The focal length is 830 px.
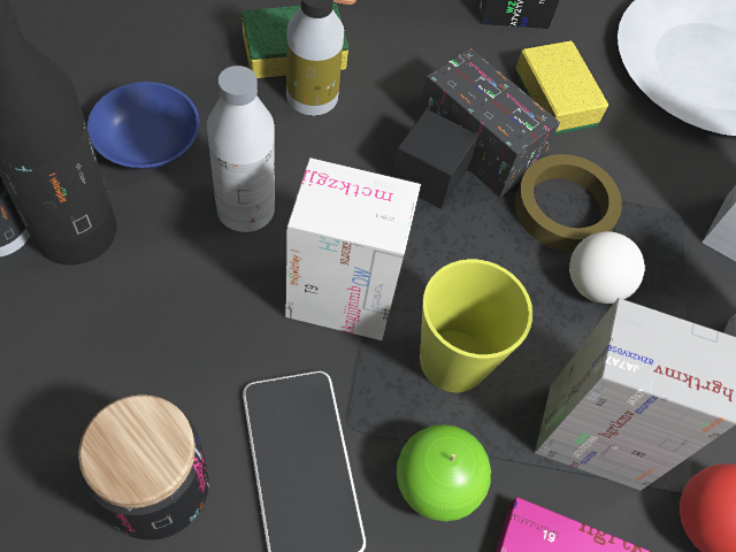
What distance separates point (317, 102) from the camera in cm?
85.5

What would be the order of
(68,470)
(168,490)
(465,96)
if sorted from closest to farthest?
1. (168,490)
2. (68,470)
3. (465,96)

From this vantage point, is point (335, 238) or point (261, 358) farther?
point (261, 358)

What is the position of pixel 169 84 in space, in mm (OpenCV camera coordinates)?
(-209, -201, 874)

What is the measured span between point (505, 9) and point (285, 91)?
27.1 centimetres

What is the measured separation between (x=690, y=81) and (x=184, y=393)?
65.5 centimetres

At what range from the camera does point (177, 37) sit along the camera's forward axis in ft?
2.976

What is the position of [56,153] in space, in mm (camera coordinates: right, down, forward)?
(-236, -93, 630)

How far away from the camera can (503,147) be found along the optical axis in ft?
2.585

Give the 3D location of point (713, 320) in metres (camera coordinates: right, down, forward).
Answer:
(0.331, 0.042, 0.795)

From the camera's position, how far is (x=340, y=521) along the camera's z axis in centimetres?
66.2

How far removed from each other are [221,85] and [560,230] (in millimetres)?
351

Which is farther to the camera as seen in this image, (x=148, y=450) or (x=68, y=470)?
(x=68, y=470)

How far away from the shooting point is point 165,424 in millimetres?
586

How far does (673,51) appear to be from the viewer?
962mm

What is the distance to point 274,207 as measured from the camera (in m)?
0.803

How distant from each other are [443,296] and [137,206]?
31.2cm

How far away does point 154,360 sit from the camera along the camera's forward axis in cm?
72.3

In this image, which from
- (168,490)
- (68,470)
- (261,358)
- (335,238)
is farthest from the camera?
(261,358)

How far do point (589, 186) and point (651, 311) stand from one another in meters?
0.285

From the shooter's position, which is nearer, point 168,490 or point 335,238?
point 168,490

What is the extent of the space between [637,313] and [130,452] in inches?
14.50

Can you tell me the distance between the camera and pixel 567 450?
68.3 cm
